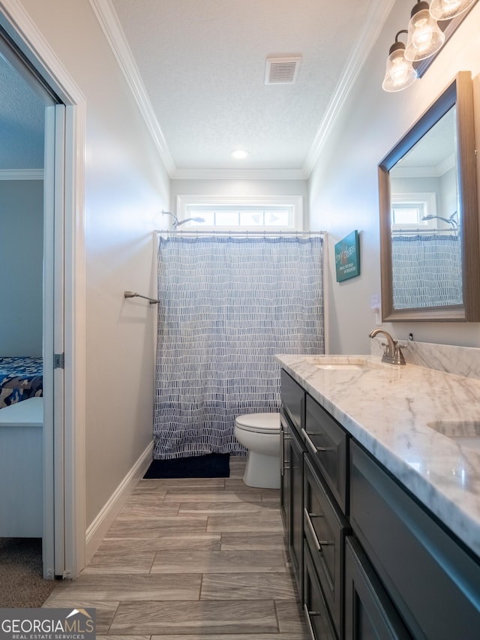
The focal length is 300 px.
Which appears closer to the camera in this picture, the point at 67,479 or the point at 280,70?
the point at 67,479

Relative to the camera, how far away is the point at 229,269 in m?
2.49

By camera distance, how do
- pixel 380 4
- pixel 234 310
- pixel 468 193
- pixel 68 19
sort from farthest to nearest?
pixel 234 310
pixel 380 4
pixel 68 19
pixel 468 193

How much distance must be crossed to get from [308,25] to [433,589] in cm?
224

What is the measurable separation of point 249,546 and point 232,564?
0.44 feet

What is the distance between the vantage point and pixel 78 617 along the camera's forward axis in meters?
1.04

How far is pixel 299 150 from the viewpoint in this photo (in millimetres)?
2717

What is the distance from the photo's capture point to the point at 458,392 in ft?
2.52

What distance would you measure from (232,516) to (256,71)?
8.62 ft

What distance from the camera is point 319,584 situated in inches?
31.3

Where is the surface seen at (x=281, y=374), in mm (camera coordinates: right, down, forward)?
(212, 275, 1529)

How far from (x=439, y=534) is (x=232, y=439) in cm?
226

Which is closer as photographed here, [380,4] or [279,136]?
[380,4]

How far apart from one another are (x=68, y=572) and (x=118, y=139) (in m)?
2.11

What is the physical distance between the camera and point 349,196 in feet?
6.37

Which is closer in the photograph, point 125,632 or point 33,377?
point 125,632

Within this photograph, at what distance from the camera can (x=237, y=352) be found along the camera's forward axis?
2.46 m

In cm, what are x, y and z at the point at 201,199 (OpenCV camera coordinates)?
(-40, -124, 312)

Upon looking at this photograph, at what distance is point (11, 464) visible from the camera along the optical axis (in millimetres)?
1322

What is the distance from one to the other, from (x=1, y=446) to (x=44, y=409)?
1.09ft

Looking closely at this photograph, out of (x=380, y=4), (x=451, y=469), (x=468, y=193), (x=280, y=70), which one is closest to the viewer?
(x=451, y=469)

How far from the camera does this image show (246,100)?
6.87 ft

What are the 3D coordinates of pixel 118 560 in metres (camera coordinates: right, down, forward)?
(-0.54, 1.07, 1.33)
